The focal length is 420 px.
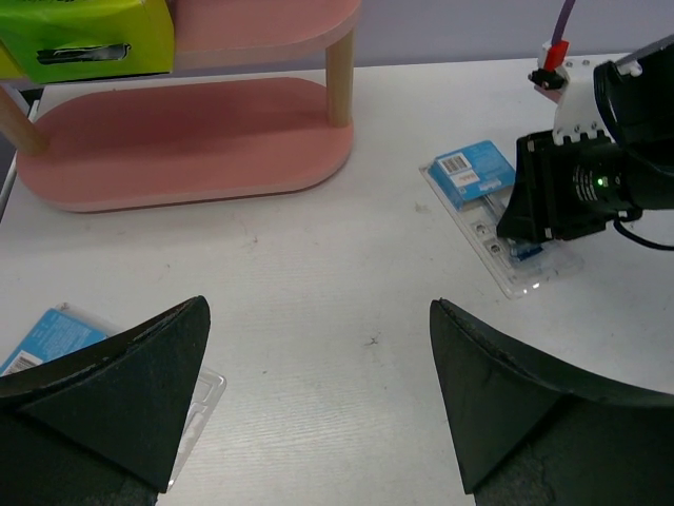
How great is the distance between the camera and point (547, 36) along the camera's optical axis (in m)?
0.61

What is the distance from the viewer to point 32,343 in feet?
1.24

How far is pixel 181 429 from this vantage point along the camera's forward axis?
125mm

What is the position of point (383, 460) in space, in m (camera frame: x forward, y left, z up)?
(0.356, -0.042, -0.174)

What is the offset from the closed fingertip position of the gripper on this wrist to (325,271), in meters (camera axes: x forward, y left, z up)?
(0.295, 0.005, 0.003)

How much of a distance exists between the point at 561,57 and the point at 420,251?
0.22m

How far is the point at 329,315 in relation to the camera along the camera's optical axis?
42.0 centimetres

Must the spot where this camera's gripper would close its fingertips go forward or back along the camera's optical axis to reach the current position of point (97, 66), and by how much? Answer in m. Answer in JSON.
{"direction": "forward", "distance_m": 0.123}

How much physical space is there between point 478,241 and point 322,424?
258 millimetres

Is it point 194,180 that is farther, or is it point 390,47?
point 390,47

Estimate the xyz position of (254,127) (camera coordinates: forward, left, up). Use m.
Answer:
(0.505, 0.098, 0.160)

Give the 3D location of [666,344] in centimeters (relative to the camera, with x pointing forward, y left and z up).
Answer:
(40.9, -33.1, -8.6)

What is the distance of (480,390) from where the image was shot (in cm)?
10.0

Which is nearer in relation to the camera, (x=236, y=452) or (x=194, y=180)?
(x=236, y=452)

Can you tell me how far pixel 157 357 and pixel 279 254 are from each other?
34.6cm

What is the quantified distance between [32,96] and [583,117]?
2.201 ft

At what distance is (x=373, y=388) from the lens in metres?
0.39

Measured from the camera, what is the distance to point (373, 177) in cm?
50.6

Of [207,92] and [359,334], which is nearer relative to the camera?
[359,334]

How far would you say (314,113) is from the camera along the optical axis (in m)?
0.52

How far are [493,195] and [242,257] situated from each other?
11.91 inches

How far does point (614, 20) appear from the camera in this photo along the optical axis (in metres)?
0.60

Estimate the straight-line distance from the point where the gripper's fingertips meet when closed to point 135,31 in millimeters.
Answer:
231

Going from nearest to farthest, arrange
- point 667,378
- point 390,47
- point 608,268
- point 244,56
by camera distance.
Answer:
point 244,56 < point 667,378 < point 608,268 < point 390,47

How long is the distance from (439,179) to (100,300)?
401 mm

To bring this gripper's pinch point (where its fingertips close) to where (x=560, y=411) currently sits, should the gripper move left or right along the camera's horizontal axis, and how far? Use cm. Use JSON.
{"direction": "right", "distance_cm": 4.0}

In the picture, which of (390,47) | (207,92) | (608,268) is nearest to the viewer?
(608,268)
